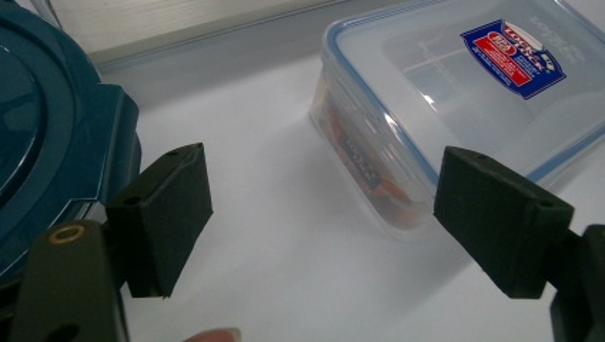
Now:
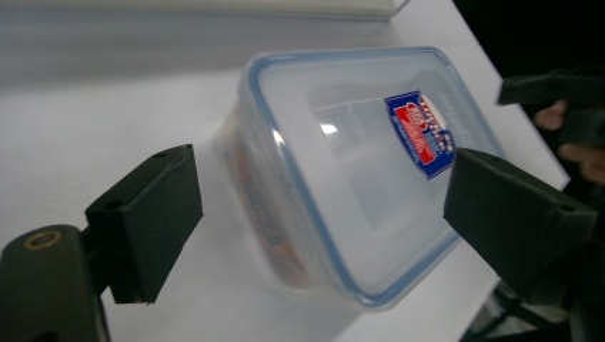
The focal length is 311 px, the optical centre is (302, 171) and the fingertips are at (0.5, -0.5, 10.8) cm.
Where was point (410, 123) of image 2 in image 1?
[494, 50]
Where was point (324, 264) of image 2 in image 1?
[422, 181]
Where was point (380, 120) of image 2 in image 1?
[459, 54]
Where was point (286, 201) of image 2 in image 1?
[378, 135]
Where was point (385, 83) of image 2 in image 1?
[461, 20]
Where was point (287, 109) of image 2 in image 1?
[365, 59]
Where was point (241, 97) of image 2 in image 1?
[324, 60]
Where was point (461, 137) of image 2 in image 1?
[566, 54]
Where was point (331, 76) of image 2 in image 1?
[402, 25]
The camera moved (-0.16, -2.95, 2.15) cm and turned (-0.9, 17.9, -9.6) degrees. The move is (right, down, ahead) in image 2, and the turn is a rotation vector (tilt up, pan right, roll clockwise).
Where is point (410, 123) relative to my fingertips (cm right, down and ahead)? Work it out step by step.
In image 1: (494, 50)
Lens distortion: small
Corrected for the turn = (494, 50) rotated by (0.9, -17.9, 9.6) degrees = (394, 83)
Disparity in y = 83 - 123 = -40 px
Pixels from centre = 83 - 171 = -88 px
Depth = (focal length · move down - pixels from centre · move ahead) / disparity = (311 · (-2.95) - (-88) · 2.15) / (-40) = (-917.45 - (-189.2)) / (-40) = -728.25 / (-40) = 18.2 cm
Right of the camera = (x - centre x) · depth / focal length = (410 - 302) · 18.2 / 311 = 6.3 cm
Down from the camera = (y - centre y) · depth / focal length = (123 - 171) · 18.2 / 311 = -2.8 cm
From the fingertips = (right, down, depth) - fingertips = (6.3, -2.8, 18.2) - (0.5, -0.5, 10.8) = (5.8, -2.3, 7.4) cm
If I closed now, would that point be between the fingertips? no
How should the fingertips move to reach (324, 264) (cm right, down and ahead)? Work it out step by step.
In image 1: (422, 181)
Lens distortion: small
Corrected for the turn = (422, 181) rotated by (0.9, -17.9, 9.6) degrees = (317, 186)
Disparity in y = 186 - 264 = -78 px
Pixels from centre = 186 - 171 = 15 px
Depth = (focal length · move down - pixels from centre · move ahead) / disparity = (311 · (-2.95) - 15 · 2.15) / (-78) = (-917.45 - 32.25) / (-78) = -949.7 / (-78) = 12.2 cm
Right of the camera = (x - centre x) · depth / focal length = (324 - 302) · 12.2 / 311 = 0.9 cm
Down from the camera = (y - centre y) · depth / focal length = (264 - 171) · 12.2 / 311 = 3.6 cm
From the fingertips = (right, down, depth) - fingertips = (0.9, 3.6, 12.2) - (0.5, -0.5, 10.8) = (0.4, 4.1, 1.4) cm
If I closed now, would that point be between the fingertips? no
